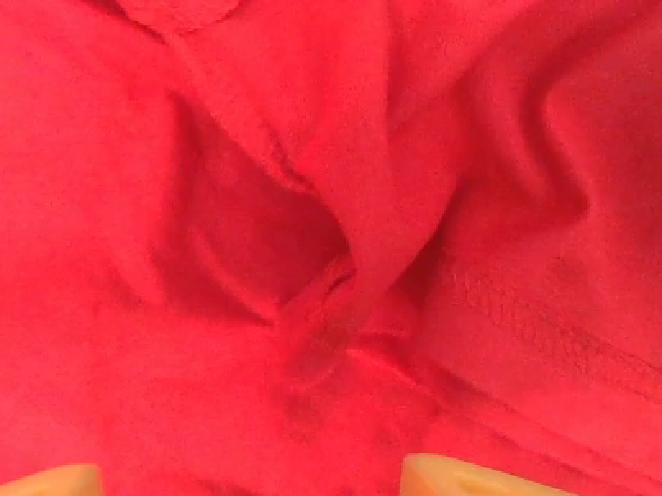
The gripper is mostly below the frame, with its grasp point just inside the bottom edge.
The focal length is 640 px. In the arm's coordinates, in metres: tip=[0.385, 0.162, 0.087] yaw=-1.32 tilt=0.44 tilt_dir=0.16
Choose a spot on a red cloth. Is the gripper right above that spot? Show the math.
Red cloth: at (236, 182)
Where the gripper would land: (238, 391)
Error right in the image ≈ 0.001 m
Error up in the image ≈ 0.050 m
Image right, in the arm's axes = (cos(yaw), sin(yaw)) = (cos(-1.32), sin(-1.32)) = (0.248, -0.969)
Image up, in the arm's axes = (-sin(yaw), cos(yaw)) = (0.969, 0.248)
Move = error right · image right + error up · image up = 0.001 · (0.248, -0.969) + 0.050 · (0.969, 0.248) = (0.049, 0.011) m
Goal = tip + move = (0.385, 0.162) + (0.049, 0.011) = (0.434, 0.173) m
Length of the move = √(0.049² + 0.011²) = 0.050 m
Lined up (within 0.02 m)? 0.050 ≥ 0.02, so no
